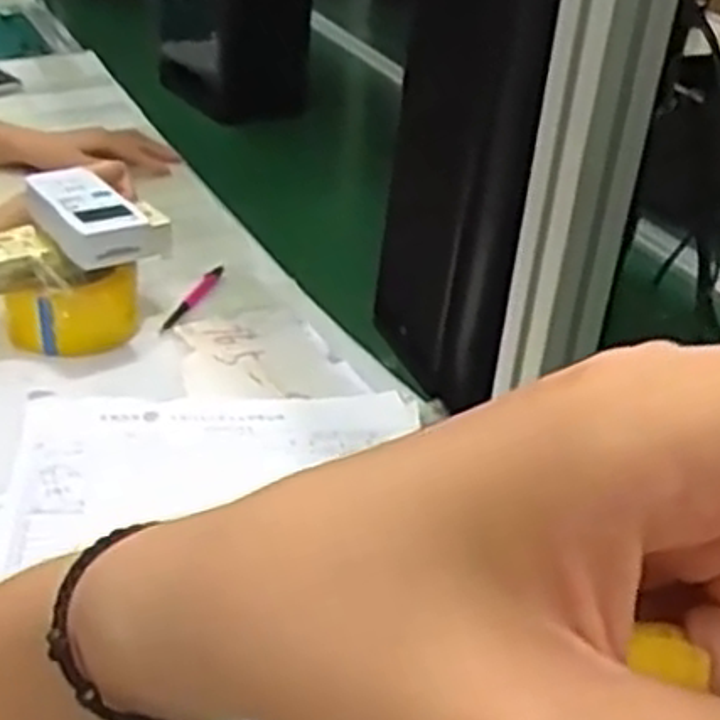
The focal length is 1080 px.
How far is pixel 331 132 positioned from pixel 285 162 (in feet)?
0.24

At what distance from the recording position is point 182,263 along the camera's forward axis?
1039 millimetres

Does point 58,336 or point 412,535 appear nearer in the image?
point 412,535

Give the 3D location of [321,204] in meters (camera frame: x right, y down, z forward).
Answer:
(-0.050, -0.200, 1.405)

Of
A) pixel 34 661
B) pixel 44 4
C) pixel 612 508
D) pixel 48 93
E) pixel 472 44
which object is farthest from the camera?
pixel 44 4

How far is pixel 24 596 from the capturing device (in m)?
0.29

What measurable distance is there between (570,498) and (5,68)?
1.56 m

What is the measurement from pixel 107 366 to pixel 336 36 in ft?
3.58

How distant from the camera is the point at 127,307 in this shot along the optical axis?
894 mm

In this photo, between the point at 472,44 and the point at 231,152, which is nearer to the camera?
the point at 472,44

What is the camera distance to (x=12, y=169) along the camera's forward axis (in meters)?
1.23

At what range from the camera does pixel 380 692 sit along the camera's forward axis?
14.4cm

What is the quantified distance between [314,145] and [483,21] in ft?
2.29

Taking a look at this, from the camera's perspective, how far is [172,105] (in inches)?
60.69

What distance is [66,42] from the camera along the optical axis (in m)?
1.72

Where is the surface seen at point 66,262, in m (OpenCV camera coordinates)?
(-0.239, -0.079, 0.878)

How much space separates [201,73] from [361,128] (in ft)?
0.97

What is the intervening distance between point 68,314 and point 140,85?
809mm

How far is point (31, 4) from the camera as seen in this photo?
189.9 centimetres

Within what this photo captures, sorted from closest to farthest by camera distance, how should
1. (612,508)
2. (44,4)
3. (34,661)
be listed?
(612,508), (34,661), (44,4)

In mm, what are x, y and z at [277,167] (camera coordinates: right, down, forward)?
(-112, -259, 1473)

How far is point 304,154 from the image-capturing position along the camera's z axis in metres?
1.48

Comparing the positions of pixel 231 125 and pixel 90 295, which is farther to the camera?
pixel 231 125
